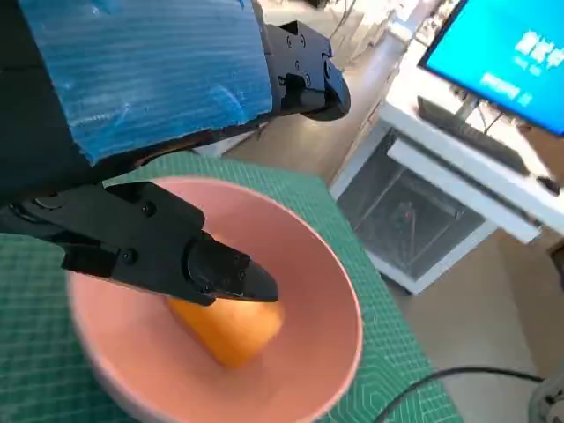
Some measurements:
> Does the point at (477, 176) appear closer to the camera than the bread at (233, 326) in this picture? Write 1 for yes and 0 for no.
0
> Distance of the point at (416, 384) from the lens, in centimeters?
33.8
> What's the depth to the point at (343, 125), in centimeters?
267.6
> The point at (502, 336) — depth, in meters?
1.668
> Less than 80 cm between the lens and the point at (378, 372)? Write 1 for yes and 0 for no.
1
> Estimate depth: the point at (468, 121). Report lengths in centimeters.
127.0
